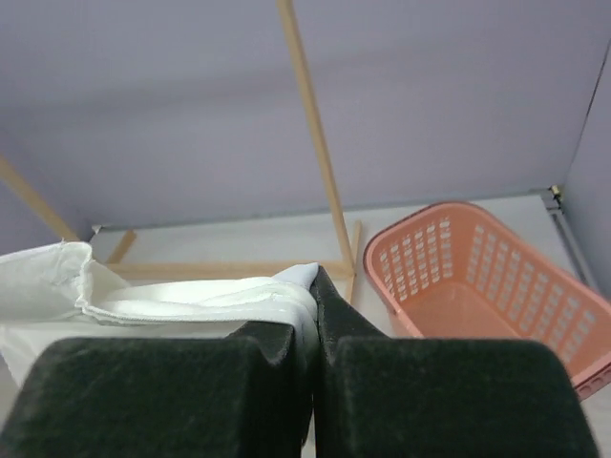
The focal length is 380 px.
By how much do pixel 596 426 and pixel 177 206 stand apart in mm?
914

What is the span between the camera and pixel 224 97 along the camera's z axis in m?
0.733

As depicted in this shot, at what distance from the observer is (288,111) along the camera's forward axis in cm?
73.5

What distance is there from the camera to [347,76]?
26.51 inches

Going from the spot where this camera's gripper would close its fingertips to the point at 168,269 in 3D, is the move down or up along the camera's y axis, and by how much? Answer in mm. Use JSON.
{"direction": "down", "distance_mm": 62}

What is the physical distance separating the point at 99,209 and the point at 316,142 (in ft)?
2.516

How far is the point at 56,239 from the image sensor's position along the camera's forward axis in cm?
96.1

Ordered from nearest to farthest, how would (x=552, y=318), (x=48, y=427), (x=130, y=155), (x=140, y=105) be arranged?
(x=48, y=427) → (x=552, y=318) → (x=140, y=105) → (x=130, y=155)

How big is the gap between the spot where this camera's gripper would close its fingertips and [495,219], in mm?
450

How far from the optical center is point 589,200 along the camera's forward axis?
0.665 metres

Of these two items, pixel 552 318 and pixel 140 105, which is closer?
pixel 552 318

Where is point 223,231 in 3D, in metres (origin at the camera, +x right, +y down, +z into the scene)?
(-0.212, -0.007, 0.903)

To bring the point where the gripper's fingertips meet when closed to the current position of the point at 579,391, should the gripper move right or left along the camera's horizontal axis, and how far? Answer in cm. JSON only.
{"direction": "right", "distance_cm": 25.4}

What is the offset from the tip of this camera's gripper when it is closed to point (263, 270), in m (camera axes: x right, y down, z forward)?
(-0.097, 0.057, 0.606)

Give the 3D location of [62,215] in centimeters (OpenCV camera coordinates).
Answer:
(-66.0, -5.0, 98.2)

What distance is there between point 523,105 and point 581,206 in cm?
22.1

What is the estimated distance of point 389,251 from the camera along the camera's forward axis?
55.5 centimetres

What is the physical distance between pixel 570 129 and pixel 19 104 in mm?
1124

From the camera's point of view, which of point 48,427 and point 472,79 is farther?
point 472,79

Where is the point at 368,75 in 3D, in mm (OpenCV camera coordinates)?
(101, -283, 667)

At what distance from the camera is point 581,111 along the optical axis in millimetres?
661

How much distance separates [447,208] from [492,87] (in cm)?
27.0

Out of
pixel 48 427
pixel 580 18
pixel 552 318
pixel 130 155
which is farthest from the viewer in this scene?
pixel 130 155

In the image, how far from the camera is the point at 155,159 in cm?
86.2

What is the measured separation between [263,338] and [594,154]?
769 mm

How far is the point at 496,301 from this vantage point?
22.91 inches

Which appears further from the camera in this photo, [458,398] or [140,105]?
[140,105]
